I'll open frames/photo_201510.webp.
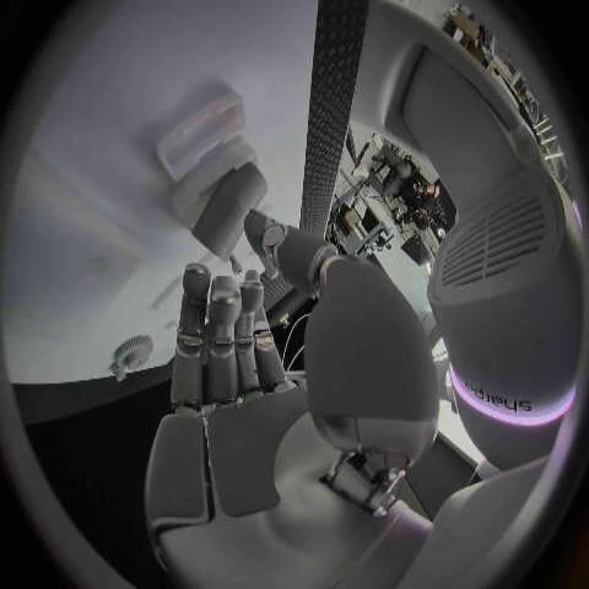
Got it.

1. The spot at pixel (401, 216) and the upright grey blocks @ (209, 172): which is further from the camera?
the spot at pixel (401, 216)
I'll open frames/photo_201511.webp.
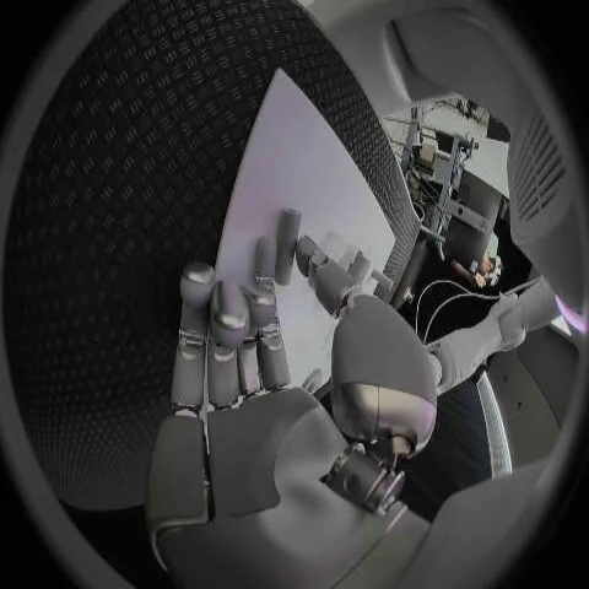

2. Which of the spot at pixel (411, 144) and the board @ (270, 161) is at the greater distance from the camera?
the spot at pixel (411, 144)
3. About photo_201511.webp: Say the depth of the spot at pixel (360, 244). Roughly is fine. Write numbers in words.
twenty-two centimetres
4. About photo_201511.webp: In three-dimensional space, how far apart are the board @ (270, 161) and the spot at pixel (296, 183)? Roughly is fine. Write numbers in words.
three centimetres
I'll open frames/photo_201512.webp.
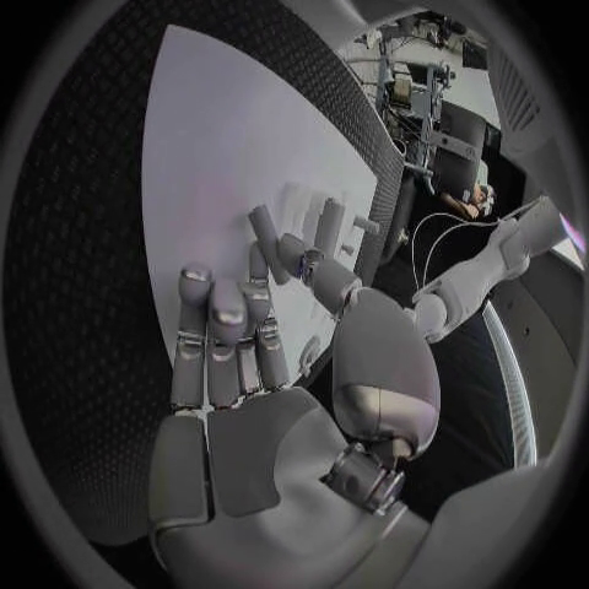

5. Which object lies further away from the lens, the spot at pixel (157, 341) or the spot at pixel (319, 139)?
the spot at pixel (319, 139)
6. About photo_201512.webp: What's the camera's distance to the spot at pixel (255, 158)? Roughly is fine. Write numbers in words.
ten centimetres
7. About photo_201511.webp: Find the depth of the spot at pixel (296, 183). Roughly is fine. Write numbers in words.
twelve centimetres
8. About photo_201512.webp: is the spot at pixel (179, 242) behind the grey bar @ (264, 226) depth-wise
no
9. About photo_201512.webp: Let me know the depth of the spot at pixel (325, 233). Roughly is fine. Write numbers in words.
seventeen centimetres
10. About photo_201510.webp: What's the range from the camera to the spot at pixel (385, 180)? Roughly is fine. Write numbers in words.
one hundred eighty-one centimetres
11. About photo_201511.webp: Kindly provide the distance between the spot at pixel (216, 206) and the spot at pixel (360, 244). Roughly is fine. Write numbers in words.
twenty centimetres
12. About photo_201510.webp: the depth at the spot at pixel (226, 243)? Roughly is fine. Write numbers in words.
twelve centimetres
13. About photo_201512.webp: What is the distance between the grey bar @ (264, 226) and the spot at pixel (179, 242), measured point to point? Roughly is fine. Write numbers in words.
six centimetres
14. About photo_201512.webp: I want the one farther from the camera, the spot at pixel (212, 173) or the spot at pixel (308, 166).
the spot at pixel (308, 166)
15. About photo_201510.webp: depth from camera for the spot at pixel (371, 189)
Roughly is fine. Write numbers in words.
two hundred nine centimetres
